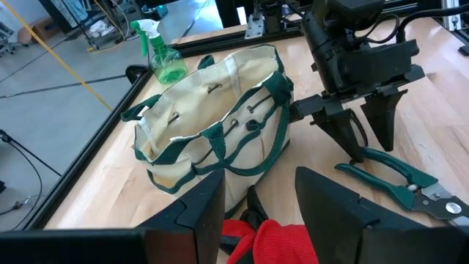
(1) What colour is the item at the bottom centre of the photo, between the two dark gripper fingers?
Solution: The item between the gripper fingers is red and black.
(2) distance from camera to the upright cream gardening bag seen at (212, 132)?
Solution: 22.6 cm
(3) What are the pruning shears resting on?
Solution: a wooden tabletop
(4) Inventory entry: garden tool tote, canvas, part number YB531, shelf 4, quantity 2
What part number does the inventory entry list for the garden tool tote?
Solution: The part number listed for the garden tool tote is YB531.
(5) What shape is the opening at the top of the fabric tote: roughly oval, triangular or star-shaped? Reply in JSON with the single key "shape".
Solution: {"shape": "oval"}
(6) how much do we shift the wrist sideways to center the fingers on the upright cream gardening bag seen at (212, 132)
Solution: left: 3.3 cm
